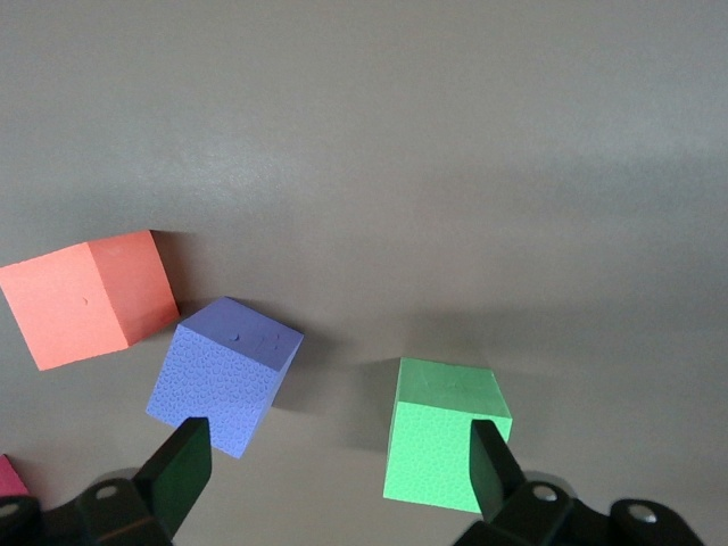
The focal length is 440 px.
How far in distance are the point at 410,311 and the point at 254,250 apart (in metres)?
0.108

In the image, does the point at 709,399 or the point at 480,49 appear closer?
the point at 480,49

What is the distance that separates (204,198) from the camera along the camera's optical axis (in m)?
0.280

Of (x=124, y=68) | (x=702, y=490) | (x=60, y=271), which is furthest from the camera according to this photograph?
(x=702, y=490)

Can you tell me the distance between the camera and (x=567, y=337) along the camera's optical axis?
0.278 meters

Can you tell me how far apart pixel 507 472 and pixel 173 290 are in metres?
0.250

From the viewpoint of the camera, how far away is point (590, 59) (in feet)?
0.798

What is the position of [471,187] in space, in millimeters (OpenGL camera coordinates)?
(62, 54, -264)

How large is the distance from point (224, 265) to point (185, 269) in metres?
0.027

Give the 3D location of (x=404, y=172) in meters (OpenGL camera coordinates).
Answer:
(0.022, 0.064, -0.266)

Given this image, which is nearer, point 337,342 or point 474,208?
point 474,208

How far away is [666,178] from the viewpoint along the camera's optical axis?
25.3cm

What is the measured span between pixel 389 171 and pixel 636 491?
0.890 ft

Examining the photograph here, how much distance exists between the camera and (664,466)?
0.291 metres

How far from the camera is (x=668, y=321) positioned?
270 mm

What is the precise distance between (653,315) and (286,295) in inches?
9.10

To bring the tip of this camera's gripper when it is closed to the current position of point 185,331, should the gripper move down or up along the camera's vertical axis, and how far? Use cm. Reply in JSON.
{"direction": "up", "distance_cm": 3.3}

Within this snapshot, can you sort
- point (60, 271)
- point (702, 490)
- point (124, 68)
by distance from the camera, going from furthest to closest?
point (702, 490) → point (124, 68) → point (60, 271)

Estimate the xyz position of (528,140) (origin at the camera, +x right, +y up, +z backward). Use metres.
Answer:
(0.093, 0.080, -0.255)

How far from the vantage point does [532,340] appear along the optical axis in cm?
28.1

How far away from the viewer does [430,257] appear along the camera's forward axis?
275 millimetres

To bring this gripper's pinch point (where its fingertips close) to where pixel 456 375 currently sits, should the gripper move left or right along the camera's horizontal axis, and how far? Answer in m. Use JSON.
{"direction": "right", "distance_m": 0.065}

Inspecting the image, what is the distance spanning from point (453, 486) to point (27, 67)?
1.172ft

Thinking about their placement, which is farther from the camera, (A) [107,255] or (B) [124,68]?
(B) [124,68]

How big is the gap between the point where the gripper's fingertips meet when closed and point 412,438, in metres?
0.082

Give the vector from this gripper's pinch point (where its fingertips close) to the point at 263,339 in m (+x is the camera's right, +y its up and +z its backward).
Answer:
(-0.052, 0.025, -0.099)

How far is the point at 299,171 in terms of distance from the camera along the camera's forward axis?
27.1 cm
